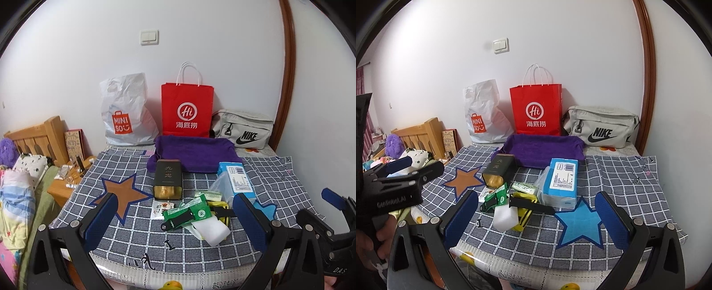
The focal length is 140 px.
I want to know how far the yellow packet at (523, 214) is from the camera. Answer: around 29.7 centimetres
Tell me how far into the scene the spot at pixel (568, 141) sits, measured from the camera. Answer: around 62.4 centimetres
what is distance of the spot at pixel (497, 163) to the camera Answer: around 44.7 centimetres
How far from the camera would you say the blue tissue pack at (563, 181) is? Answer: around 36.5 centimetres
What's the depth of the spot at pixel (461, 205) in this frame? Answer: around 8.2 centimetres
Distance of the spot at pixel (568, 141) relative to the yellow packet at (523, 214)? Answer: around 41.9 centimetres
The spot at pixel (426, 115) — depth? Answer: around 91.8 centimetres
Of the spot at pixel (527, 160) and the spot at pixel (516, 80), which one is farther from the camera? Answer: the spot at pixel (516, 80)
